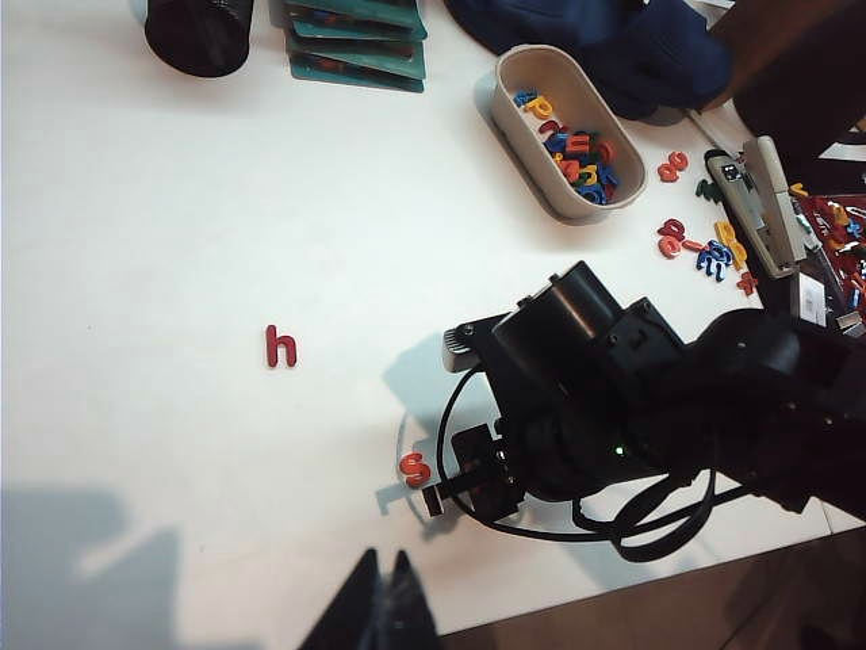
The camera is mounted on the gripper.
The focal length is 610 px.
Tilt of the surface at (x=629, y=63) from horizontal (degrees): 81
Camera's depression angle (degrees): 60
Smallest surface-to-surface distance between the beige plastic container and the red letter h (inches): 11
